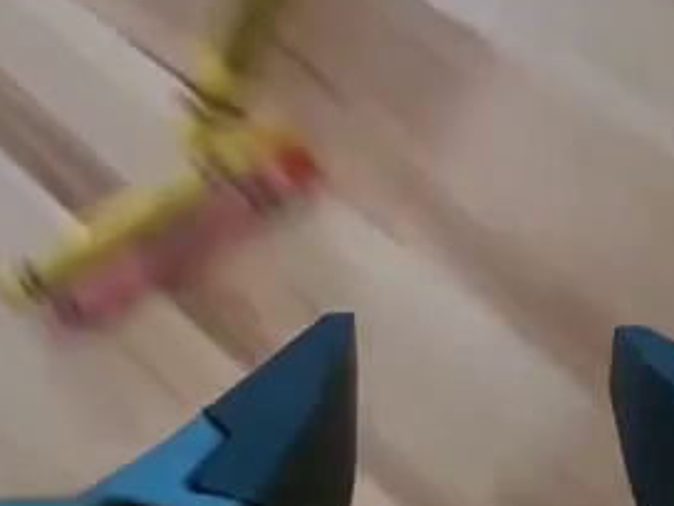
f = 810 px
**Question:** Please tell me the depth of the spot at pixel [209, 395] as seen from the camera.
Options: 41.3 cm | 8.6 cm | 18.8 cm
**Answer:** 18.8 cm

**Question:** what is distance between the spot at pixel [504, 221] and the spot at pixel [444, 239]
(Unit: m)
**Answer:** 0.013 m

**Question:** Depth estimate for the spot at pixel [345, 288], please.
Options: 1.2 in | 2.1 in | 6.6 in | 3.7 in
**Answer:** 6.6 in

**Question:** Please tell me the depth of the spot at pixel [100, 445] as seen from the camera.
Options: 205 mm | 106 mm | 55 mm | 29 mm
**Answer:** 205 mm

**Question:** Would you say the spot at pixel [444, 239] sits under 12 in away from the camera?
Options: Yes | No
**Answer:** Yes

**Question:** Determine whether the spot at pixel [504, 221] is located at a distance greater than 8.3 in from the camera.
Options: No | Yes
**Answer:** No

